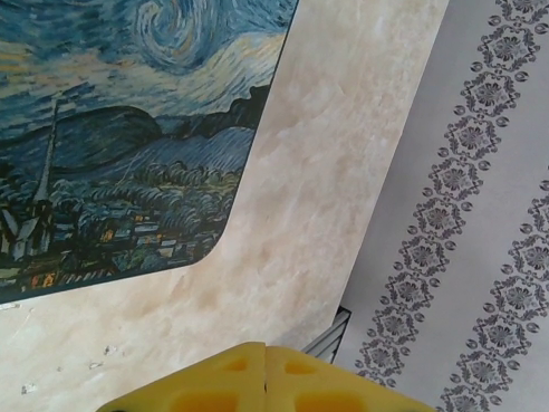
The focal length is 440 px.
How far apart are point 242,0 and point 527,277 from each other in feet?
1.952

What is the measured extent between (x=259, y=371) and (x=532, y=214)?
1.967 feet

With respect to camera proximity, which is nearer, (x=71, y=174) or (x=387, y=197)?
(x=71, y=174)

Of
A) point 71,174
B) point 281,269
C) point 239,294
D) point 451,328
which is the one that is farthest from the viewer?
point 451,328

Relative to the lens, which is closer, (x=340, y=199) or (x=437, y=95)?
(x=340, y=199)

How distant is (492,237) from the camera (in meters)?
0.598

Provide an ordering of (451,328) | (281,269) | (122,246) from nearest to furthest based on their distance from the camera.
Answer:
(122,246) < (281,269) < (451,328)

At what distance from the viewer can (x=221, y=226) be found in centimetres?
15.4

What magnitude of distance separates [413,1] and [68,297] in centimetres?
40.6

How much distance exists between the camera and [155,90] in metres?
0.106

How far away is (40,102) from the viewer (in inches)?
3.26

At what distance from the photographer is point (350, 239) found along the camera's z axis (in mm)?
560

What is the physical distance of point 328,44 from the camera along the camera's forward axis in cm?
32.3

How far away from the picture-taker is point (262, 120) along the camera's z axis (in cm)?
28.8

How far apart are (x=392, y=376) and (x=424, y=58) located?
471 mm

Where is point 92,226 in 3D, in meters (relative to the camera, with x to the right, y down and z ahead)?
(-0.044, 0.005, 0.105)

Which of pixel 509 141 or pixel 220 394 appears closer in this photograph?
pixel 220 394

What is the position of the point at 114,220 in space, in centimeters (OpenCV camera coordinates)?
(-4.1, 0.4, 11.1)

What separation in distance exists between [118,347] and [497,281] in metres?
0.526

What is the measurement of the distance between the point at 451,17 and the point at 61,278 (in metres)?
0.635

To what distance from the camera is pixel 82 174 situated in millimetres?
97

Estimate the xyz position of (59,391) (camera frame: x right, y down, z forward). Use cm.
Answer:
(-11.2, 9.7, 22.5)

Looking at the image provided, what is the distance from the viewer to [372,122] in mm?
462
